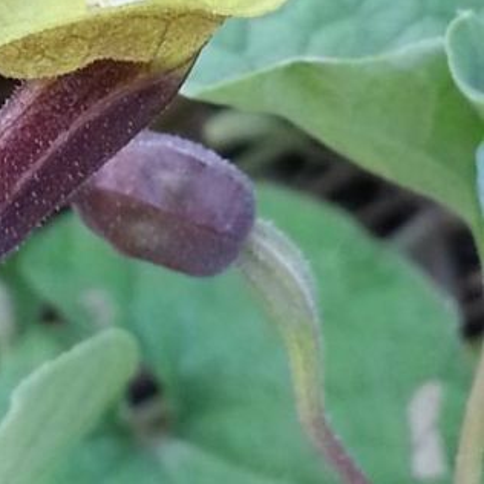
Compute the norm of the vector from the green leaf seen at (250, 354) to the dark purple flower tube seen at (37, 160). Give it in cm. Number only. 6.5
Of the dark purple flower tube seen at (37, 160) and the green leaf seen at (250, 354), which lies nearer to the camera? dark purple flower tube
